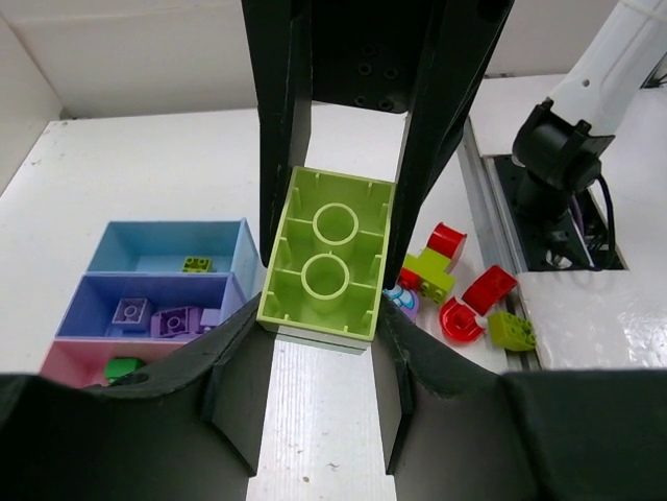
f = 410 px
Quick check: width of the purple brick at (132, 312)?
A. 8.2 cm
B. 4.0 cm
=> B. 4.0 cm
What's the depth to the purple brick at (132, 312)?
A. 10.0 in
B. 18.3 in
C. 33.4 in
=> B. 18.3 in
